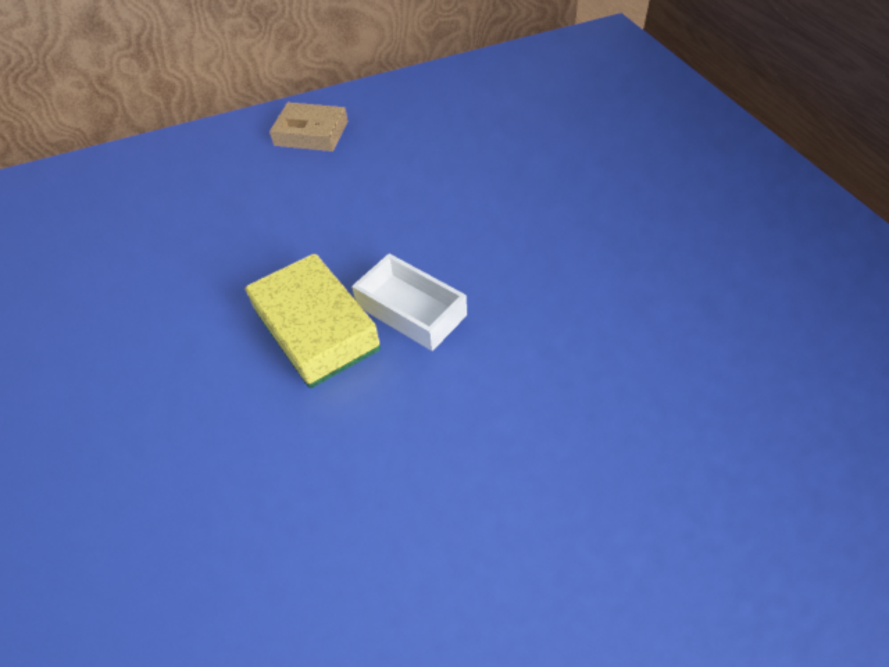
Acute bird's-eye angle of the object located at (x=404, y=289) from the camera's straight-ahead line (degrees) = 49
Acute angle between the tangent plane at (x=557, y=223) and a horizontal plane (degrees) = 0
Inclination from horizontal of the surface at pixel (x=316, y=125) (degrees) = 0
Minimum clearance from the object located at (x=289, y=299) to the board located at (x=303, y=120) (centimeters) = 19.2
